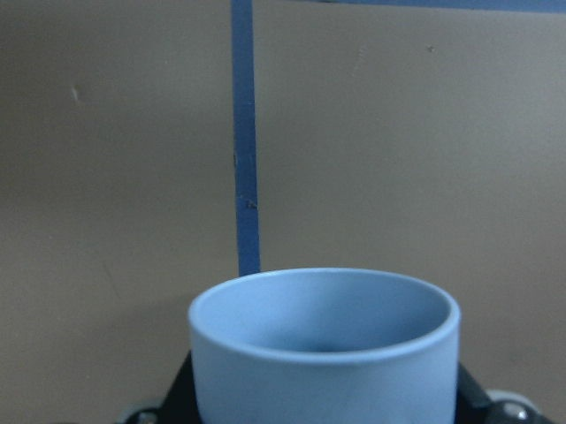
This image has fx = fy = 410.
**Question:** what is distance between the point at (130,87) and the point at (206,400)
Report lengths in m.
**Answer:** It comes to 0.137 meters.

**Question:** For this image, determine the depth of the point at (206,400). Report lengths in m.
**Answer:** I'd say 0.111 meters.

**Question:** Camera-to-point at (51,366) range? Report lengths in m.
**Answer:** About 0.176 meters.

**Question:** Estimate the distance from the camera to the point at (222,209). Report lengths in m.
**Answer:** Looks like 0.187 meters.

**Question:** At what distance from the camera does the point at (327,304) appear? Report lengths in m.
**Answer:** Its depth is about 0.177 meters.

**Question:** depth from camera for the point at (130,87)
Report lengths in m.
**Answer:** I'd say 0.182 meters.

**Question:** Please report the distance between the lens and the point at (132,55). Report lengths in m.
**Answer:** About 0.183 meters from the camera.

**Question:** The point at (321,283) — depth? Report lengths in m.
**Answer:** It's roughly 0.181 meters from the lens.

